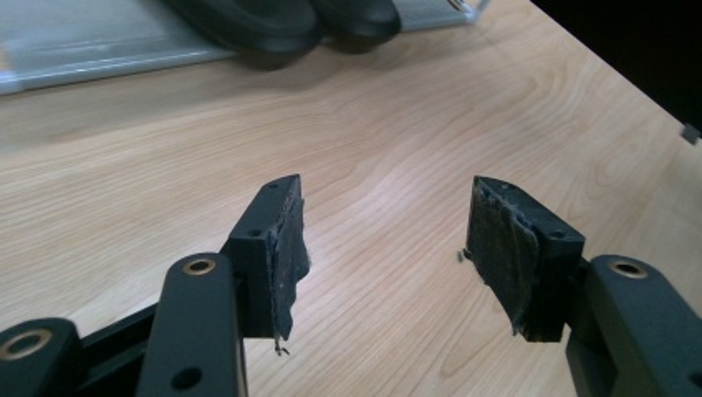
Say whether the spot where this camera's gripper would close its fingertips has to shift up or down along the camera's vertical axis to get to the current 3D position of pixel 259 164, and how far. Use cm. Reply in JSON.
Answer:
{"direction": "up", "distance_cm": 2.3}

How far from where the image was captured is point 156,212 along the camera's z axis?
0.615 feet

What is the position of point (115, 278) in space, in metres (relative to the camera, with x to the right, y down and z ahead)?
(-0.109, 0.037, 0.164)

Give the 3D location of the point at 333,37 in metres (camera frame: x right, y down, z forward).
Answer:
(-0.015, -0.134, 0.298)

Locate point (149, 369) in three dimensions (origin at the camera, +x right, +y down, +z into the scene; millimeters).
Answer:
(-27, 23, 48)

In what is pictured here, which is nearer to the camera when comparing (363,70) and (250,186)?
(250,186)

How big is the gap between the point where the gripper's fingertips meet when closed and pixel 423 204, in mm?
147

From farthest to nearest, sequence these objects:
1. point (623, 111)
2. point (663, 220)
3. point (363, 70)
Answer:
point (623, 111)
point (663, 220)
point (363, 70)

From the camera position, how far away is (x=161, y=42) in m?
0.25

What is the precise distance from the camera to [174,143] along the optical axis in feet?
0.70

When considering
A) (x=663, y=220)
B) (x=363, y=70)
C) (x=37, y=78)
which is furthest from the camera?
(x=663, y=220)

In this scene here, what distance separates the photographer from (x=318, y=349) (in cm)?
17.7

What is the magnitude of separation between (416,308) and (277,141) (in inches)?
5.43

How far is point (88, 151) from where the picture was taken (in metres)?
0.19

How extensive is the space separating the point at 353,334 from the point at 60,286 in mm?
136

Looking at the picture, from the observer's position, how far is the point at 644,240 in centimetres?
31.7

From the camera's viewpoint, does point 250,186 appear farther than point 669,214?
No

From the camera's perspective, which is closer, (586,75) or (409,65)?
(409,65)

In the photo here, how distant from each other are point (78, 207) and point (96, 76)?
92 millimetres

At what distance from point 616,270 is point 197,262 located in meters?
0.08

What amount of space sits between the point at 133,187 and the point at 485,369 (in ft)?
0.71

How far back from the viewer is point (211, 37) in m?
0.25

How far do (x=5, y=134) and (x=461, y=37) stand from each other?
0.41 m

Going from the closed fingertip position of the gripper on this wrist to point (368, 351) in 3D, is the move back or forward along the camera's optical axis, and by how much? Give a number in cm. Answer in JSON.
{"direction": "forward", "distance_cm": 7.3}

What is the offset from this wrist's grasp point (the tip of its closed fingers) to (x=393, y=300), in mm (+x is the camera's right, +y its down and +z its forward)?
(14, 56, 94)

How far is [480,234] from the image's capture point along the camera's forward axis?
0.327 ft

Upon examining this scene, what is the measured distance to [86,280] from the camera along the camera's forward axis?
160mm
